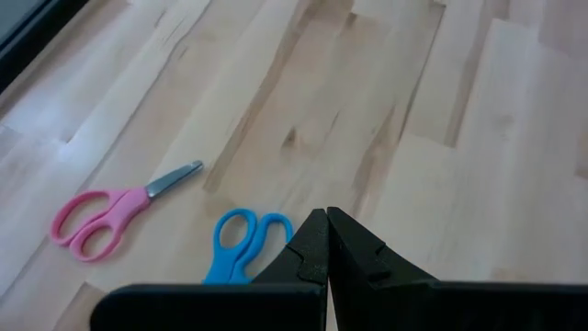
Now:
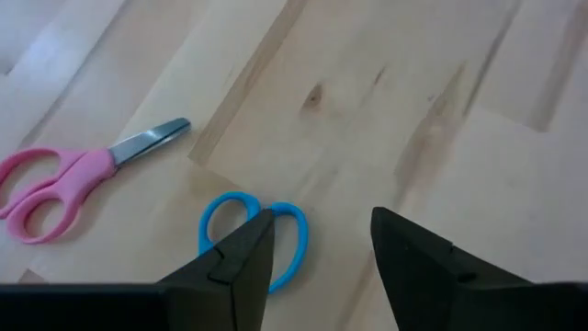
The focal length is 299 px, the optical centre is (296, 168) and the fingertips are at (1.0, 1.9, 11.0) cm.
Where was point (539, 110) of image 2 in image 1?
[450, 133]
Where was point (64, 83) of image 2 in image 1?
[109, 144]
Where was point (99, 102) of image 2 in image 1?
[135, 155]
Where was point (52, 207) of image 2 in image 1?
[102, 233]
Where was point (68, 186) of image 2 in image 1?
[115, 215]
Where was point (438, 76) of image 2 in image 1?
[377, 115]
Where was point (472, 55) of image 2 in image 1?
[399, 98]
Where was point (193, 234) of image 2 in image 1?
[208, 244]
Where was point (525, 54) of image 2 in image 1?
[435, 95]
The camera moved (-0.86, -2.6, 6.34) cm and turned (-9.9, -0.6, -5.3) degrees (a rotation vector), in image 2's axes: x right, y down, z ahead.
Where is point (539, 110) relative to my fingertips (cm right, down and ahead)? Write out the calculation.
Same point in image 1: (450, 133)
Lens distortion: small
Without the rotation = (450, 133) rotated by (9.9, 0.6, 5.3) degrees = (464, 94)
Parallax in x = 464 - 539 = -75 px
Pixels from centre = 464 - 296 = 168 px
Depth = (focal length × move right - pixels from centre × move ahead) / parallax = (299 × (-0.86) - 168 × 6.34) / (-75) = (-257.14 - 1065.12) / (-75) = -1322.26 / (-75) = 17.6 cm
Right of the camera ≈ 14.5 cm
Down from the camera ≈ -3.5 cm
Offset = (right, down, depth) - fingertips = (14.5, -3.5, 17.6) - (1.0, 1.9, 11.0) = (13.5, -5.4, 6.6) cm
Is that point where the fingertips would close? no
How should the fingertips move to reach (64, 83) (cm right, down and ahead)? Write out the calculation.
Same point in image 1: (109, 144)
Lens distortion: small
Without the rotation = (109, 144) rotated by (9.9, 0.6, 5.3) degrees = (112, 73)
Parallax in x = 112 - 64 = 48 px
Pixels from centre = 112 - 296 = -184 px
Depth = (focal length × move right - pixels from centre × move ahead) / parallax = (299 × (-0.86) - (-184) × 6.34) / 48 = (-257.14 - (-1166.56)) / 48 = 909.42 / 48 = 18.9 cm
Right of the camera ≈ -14.9 cm
Down from the camera ≈ -5.5 cm
Offset = (right, down, depth) - fingertips = (-14.9, -5.5, 18.9) - (1.0, 1.9, 11.0) = (-15.9, -7.4, 7.9) cm
Is that point where the fingertips would close? no
